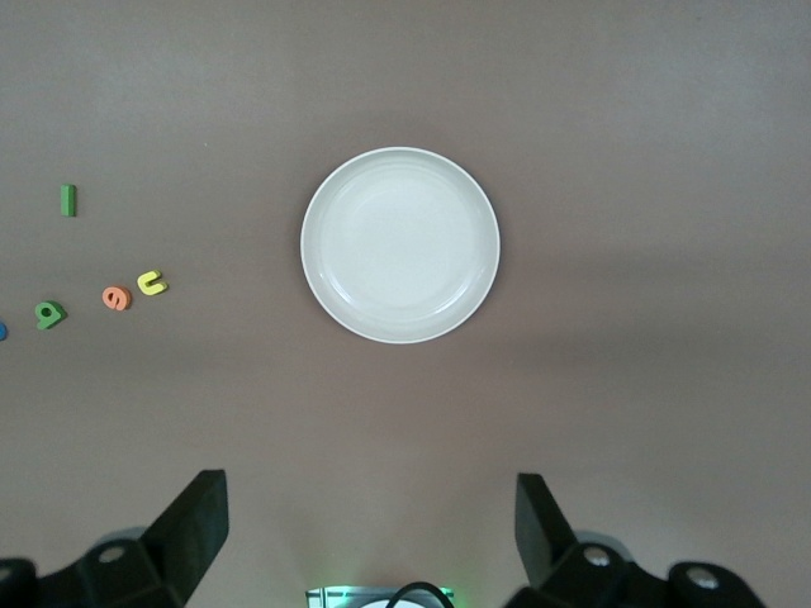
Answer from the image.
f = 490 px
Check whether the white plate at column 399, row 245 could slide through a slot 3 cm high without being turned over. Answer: yes
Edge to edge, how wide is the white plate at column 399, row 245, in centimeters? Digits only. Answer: 19.7
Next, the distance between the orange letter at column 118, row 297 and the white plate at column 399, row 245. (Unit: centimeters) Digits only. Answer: 30.8
